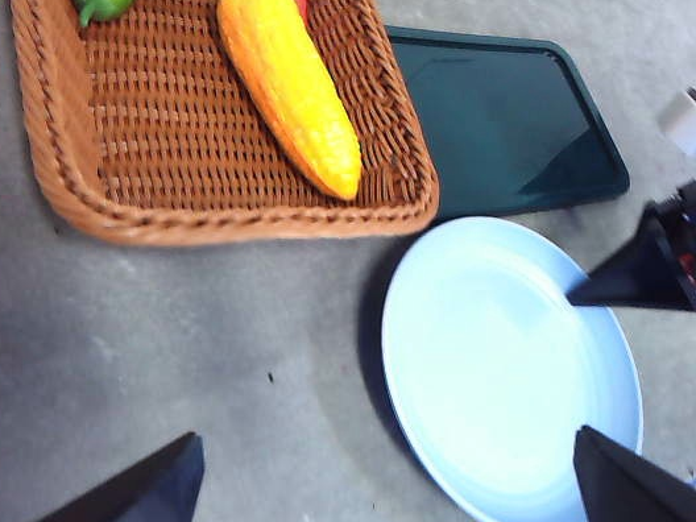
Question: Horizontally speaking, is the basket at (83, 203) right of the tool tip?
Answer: nope

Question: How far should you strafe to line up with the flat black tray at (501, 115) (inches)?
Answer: 3.5 inches to the right

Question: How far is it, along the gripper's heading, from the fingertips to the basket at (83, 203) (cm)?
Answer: 13.2 centimeters

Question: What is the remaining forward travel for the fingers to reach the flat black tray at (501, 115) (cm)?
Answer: 41.1 centimeters

